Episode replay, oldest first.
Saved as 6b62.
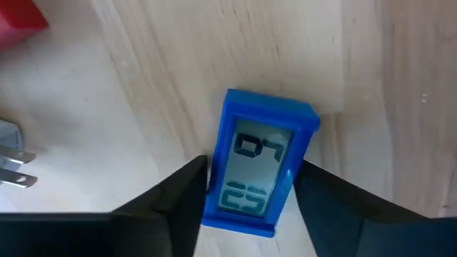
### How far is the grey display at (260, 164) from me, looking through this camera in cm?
Approx. 8.6 centimetres.

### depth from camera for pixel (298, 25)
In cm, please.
Approx. 7.3 centimetres.

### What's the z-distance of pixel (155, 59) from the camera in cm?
Approx. 8.0 centimetres.

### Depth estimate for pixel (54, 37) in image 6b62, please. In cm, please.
Approx. 7.8 centimetres.

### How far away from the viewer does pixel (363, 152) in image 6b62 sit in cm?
Approx. 9.3 centimetres.

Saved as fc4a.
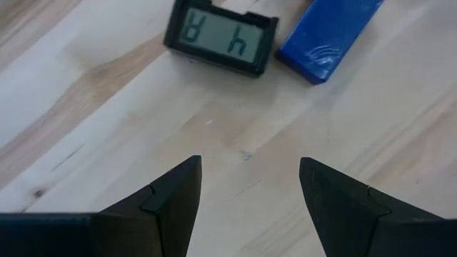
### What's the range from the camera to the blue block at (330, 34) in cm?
Approx. 13.2 centimetres.

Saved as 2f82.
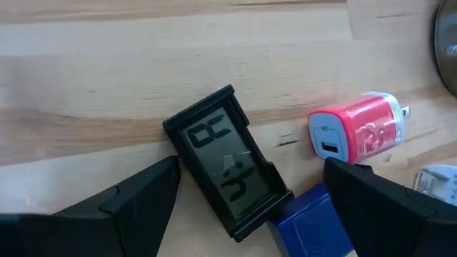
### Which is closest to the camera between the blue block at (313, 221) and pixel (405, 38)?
The blue block at (313, 221).

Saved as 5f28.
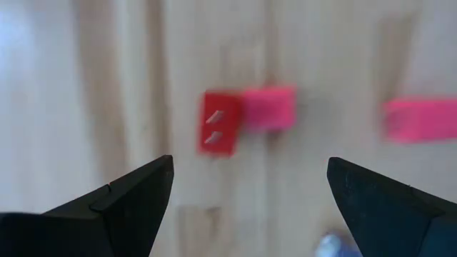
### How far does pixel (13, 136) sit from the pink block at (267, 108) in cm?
Approx. 25.3 centimetres.

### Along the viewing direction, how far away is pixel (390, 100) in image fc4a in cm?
Approx. 15.1 centimetres.

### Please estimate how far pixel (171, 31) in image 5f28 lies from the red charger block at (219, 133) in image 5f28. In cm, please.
Approx. 11.2 centimetres.

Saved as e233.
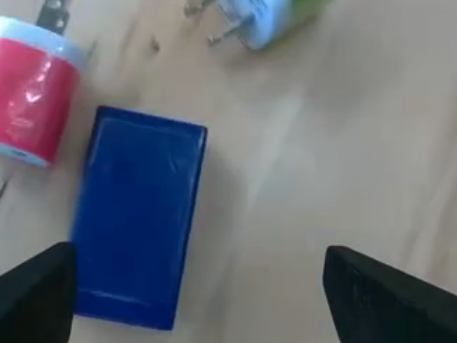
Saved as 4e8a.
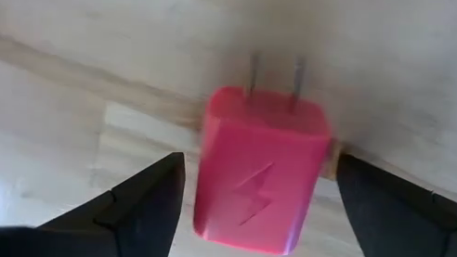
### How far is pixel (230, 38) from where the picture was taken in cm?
Approx. 10.0 centimetres.

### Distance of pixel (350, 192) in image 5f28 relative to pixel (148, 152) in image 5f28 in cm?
Approx. 18.4 centimetres.

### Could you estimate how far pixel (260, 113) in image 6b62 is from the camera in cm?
Approx. 7.5 centimetres.

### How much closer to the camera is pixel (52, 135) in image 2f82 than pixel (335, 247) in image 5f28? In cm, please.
11.3 centimetres.

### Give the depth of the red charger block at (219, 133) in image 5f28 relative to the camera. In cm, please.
Approx. 16.0 centimetres.

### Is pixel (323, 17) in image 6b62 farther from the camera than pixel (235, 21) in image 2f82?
No.

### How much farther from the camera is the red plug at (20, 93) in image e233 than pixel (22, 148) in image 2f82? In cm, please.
2.7 centimetres.

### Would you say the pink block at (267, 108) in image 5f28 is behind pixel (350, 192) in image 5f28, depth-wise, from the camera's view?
Yes.

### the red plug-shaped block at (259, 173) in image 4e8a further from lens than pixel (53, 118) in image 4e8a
No.

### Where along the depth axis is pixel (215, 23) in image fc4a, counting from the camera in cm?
Approx. 13.6 centimetres.

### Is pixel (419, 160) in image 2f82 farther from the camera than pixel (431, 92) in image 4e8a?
Yes.

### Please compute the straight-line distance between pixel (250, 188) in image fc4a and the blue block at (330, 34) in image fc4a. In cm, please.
Approx. 10.6 centimetres.

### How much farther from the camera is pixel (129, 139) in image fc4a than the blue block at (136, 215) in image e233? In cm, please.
2.3 centimetres.

